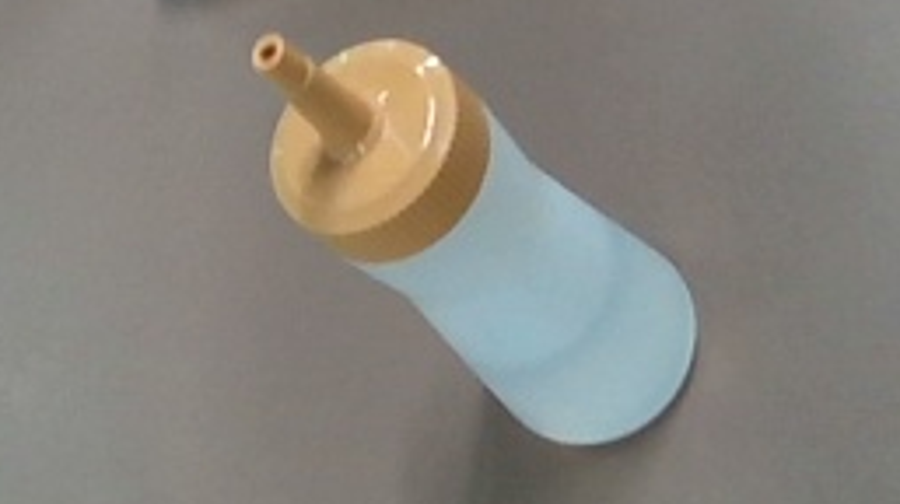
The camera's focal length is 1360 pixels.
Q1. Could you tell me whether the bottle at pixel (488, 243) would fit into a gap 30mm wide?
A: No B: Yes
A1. A

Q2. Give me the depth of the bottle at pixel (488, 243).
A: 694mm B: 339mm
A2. B

